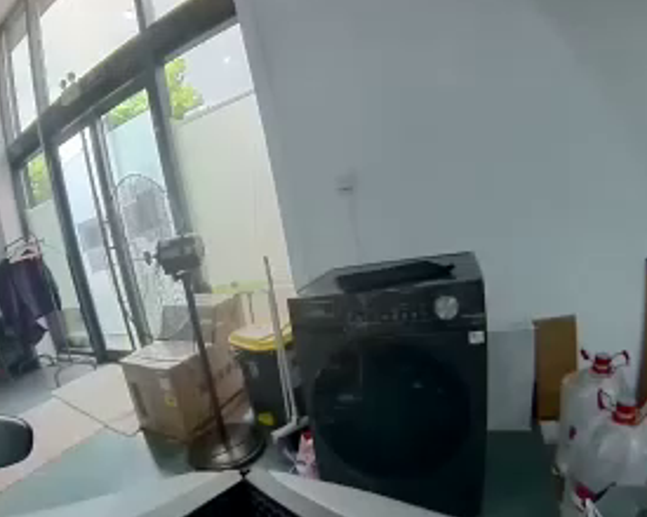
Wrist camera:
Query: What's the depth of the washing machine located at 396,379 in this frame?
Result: About 103.2 centimeters.
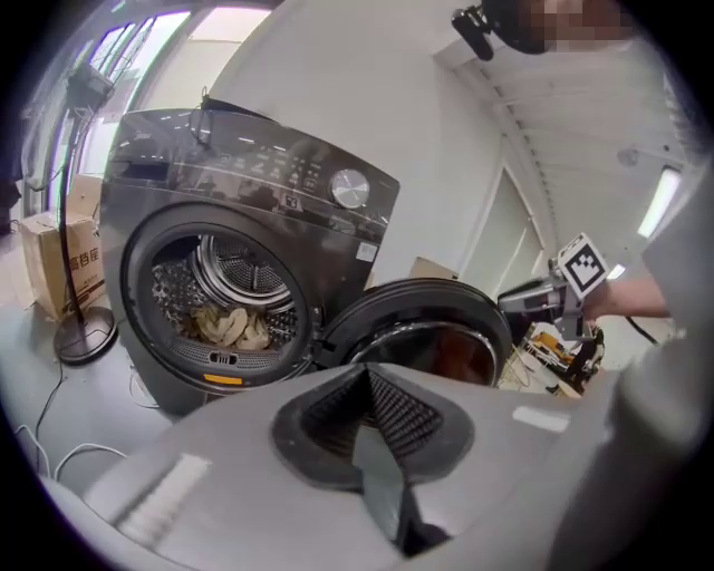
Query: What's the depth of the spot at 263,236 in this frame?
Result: About 24.0 centimeters.
